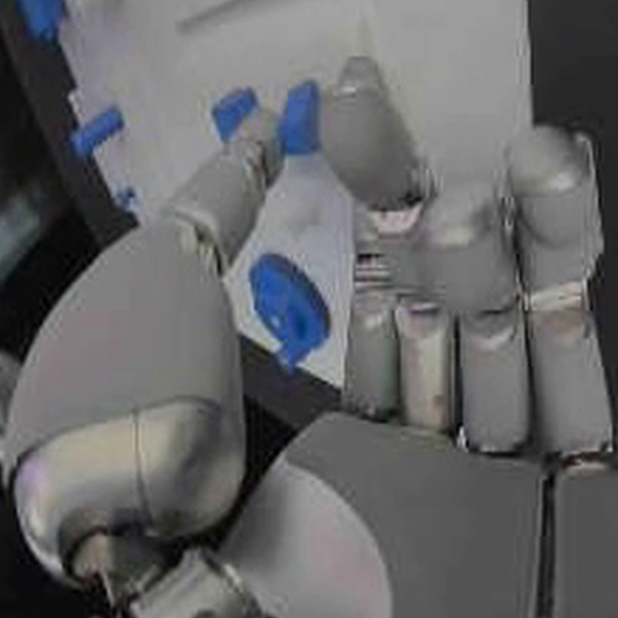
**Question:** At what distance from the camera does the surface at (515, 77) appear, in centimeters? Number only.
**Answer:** 9.2

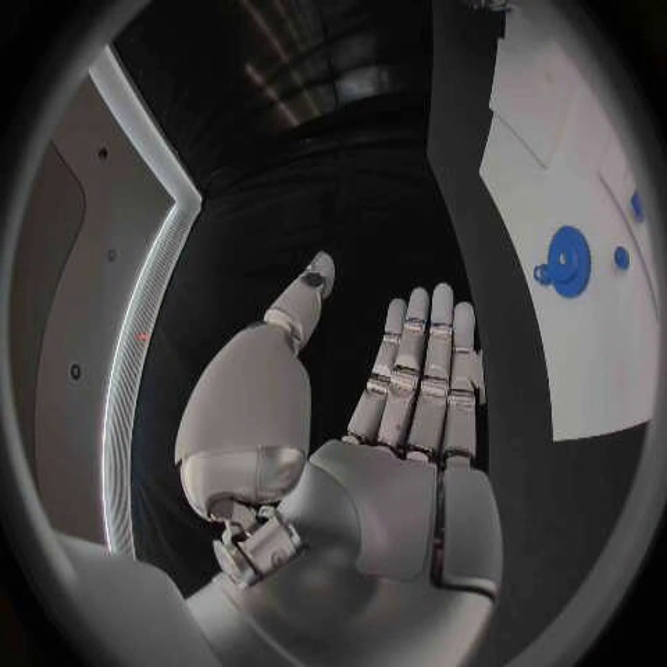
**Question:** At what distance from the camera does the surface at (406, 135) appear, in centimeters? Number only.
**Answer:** 84.9

